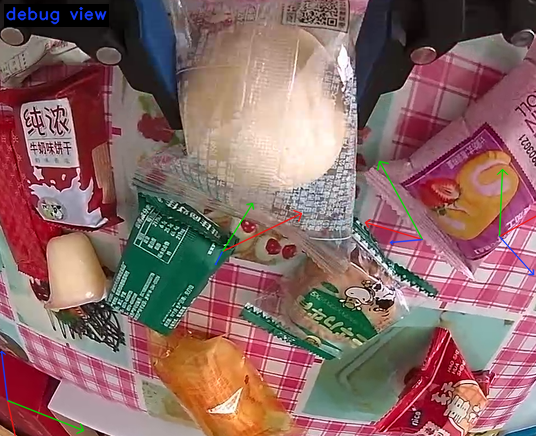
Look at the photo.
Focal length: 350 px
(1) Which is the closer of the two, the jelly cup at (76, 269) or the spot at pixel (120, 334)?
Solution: The closer one is the jelly cup at (76, 269).
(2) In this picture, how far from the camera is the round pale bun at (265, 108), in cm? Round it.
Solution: I'd say 9cm.
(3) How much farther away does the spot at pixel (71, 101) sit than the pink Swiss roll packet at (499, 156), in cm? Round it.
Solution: 2cm behind.
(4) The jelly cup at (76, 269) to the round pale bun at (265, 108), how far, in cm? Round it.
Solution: It comes to 14cm.
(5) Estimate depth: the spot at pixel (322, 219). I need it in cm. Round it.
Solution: Maybe 11cm.
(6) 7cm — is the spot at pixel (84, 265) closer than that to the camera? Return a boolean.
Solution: False
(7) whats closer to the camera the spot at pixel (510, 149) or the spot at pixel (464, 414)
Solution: Going with the spot at pixel (510, 149).
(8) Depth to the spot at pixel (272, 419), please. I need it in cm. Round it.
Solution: Around 19cm.
